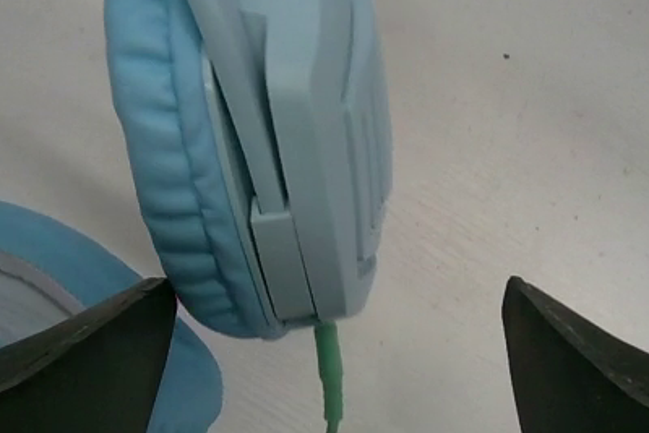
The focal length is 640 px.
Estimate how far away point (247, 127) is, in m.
0.12
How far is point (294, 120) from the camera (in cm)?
11.4
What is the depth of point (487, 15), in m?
0.36
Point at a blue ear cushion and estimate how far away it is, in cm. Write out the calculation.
Position in the image: (148, 21)
Edge pixels: (125, 140), (210, 118)
Apparent size = √((210 − 125)² + (140 − 118)²) = 88 px
Physical size ≈ 1.6 cm
Distance from the camera = focal length × physical size ÷ apparent size = 640 × 1.6 ÷ 88 = 11.6 cm
